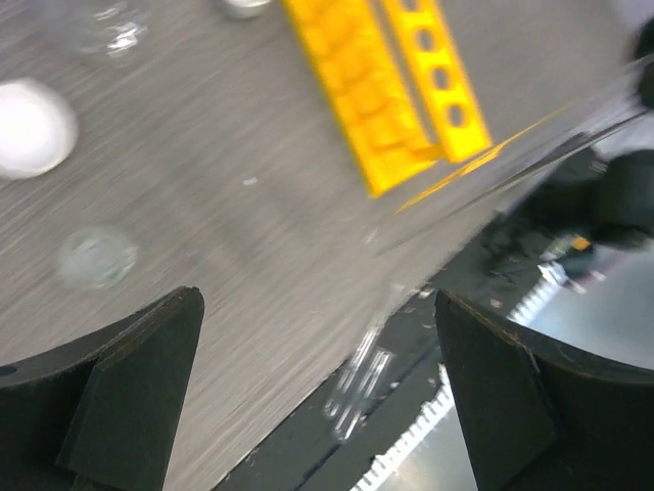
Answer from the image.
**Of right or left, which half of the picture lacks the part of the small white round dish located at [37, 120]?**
Right.

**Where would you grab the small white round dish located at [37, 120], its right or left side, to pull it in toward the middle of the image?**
Right.

